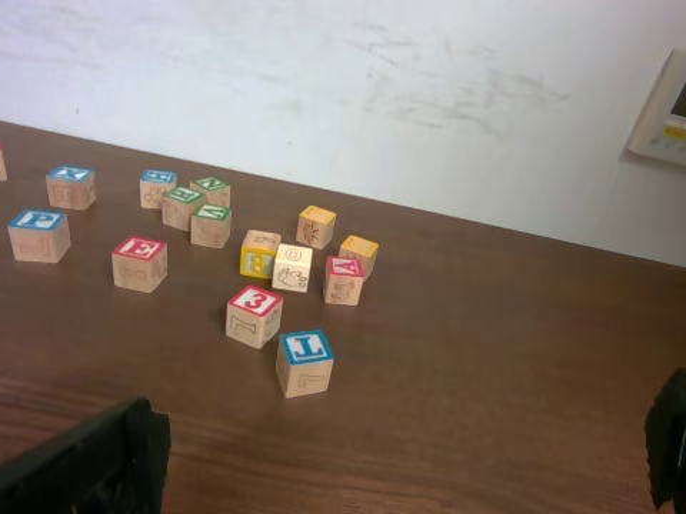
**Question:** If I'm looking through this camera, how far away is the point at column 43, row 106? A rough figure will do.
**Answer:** Around 0.60 m.

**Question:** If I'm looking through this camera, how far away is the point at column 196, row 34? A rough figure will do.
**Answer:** Around 0.54 m.

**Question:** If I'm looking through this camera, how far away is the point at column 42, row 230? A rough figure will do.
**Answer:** Around 0.38 m.

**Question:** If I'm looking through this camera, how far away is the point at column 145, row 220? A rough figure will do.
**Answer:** Around 0.47 m.

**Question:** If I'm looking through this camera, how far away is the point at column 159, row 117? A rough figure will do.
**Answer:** Around 0.60 m.

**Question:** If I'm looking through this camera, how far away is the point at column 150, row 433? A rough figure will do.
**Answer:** Around 0.09 m.

